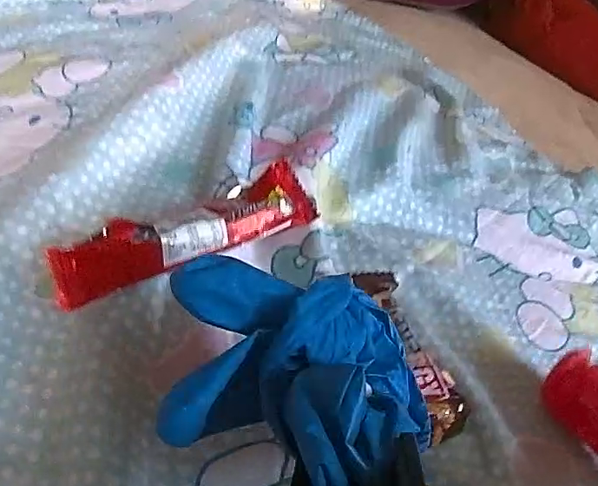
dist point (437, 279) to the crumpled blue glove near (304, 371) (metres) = 0.144
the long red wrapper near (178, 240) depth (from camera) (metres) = 0.180
